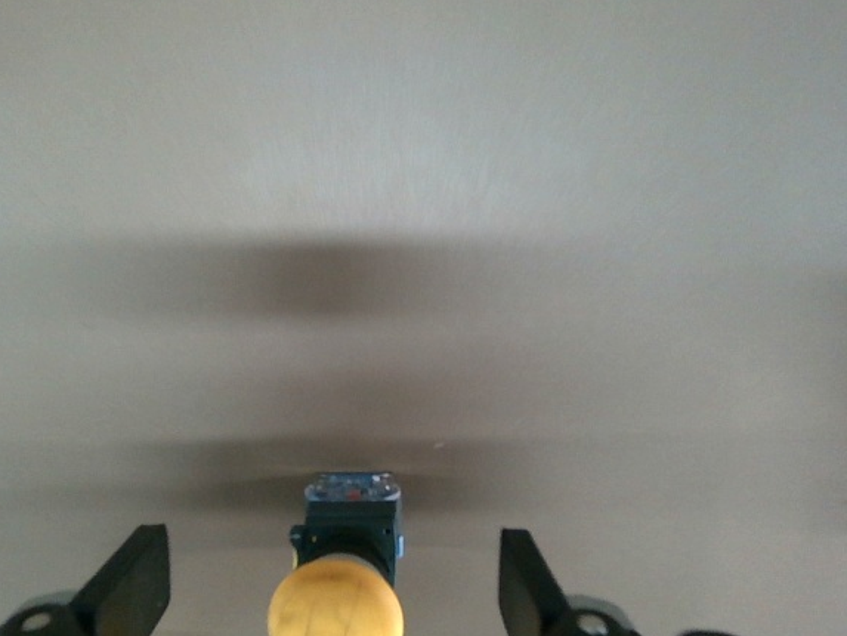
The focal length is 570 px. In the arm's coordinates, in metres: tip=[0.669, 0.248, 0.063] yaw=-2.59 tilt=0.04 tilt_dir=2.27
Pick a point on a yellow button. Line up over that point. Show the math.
Yellow button: at (337, 614)
Spot straight below the gripper: (340, 544)
Offset right in the image ≈ 0.000 m
Offset up in the image ≈ -0.014 m
Image right, in the arm's axes = (cos(yaw), sin(yaw)) = (cos(-2.59), sin(-2.59)) = (-0.852, -0.524)
Image up, in the arm's axes = (-sin(yaw), cos(yaw)) = (0.524, -0.852)
Move = offset right × image right + offset up × image up = 0.000 × (-0.852, -0.524) + (-0.014) × (0.524, -0.852) = (-0.007, 0.012) m
Goal = tip + move = (0.669, 0.248) + (-0.007, 0.012) = (0.662, 0.260) m
Length of the move = √((-0.007)² + 0.012²) = 0.014 m
Lined up before the move (within 0.02 m)? 0.014 < 0.02, so yes
